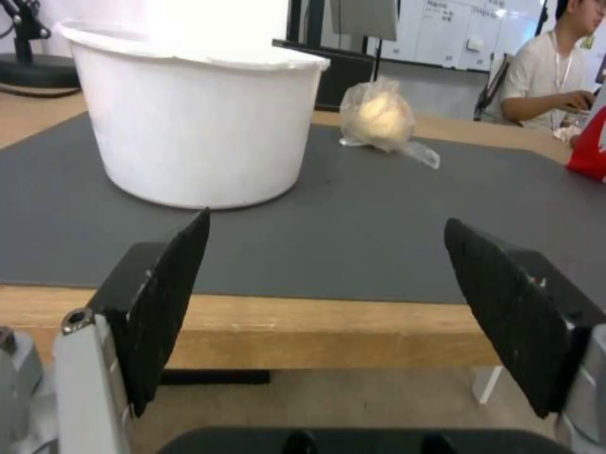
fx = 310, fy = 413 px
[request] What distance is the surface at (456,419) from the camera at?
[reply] Around 108.6 centimeters.
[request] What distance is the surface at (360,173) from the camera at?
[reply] Around 36.4 centimeters.
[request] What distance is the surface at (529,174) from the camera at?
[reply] Around 45.7 centimeters.
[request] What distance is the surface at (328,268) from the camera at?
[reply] Around 21.0 centimeters.
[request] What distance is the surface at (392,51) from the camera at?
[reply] Around 265.9 centimeters.
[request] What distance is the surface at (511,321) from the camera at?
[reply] Around 8.9 centimeters.
